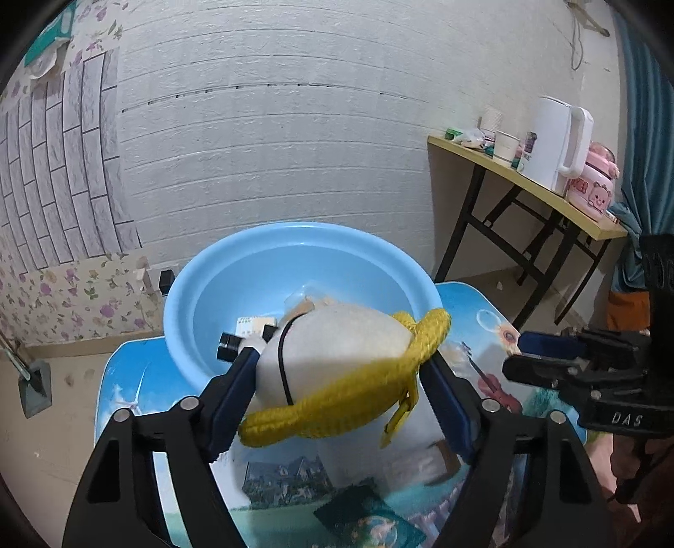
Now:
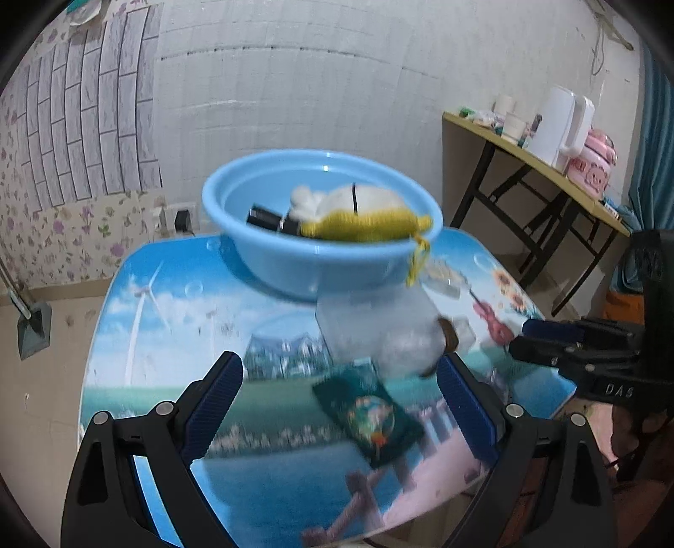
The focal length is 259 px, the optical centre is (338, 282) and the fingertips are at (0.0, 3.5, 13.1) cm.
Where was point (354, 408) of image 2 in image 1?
[357, 528]
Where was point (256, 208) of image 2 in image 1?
[226, 336]
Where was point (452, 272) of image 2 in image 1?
[453, 349]
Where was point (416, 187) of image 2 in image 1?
[407, 259]
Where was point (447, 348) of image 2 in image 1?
[447, 470]
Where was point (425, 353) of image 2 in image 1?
[425, 469]
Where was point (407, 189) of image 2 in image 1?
[396, 263]
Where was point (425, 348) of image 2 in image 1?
[425, 465]
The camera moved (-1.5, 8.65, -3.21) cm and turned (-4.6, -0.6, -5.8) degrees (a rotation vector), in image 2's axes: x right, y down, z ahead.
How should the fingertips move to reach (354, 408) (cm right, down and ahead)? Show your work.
Match in image 1: (357, 528)
Lens distortion: too large to triangulate
Depth ≈ 17.9 cm
Right of the camera ≈ 1.2 cm
Down from the camera ≈ 9.5 cm
From the fingertips = (right, down, depth) − fingertips = (1.2, 9.5, 17.9) − (0.0, 3.5, 13.1) = (1.2, 6.0, 4.8) cm
Would the fingertips close on that exact spot? no
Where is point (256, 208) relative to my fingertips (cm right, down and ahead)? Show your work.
Match in image 1: (226, 336)
Lens distortion: too large to triangulate
Depth ≈ 21.9 cm
Right of the camera ≈ -7.4 cm
Down from the camera ≈ -6.6 cm
From the fingertips = (right, down, depth) − fingertips = (-7.4, -6.6, 21.9) − (0.0, 3.5, 13.1) = (-7.4, -10.1, 8.8) cm
Would the fingertips close on that exact spot? no
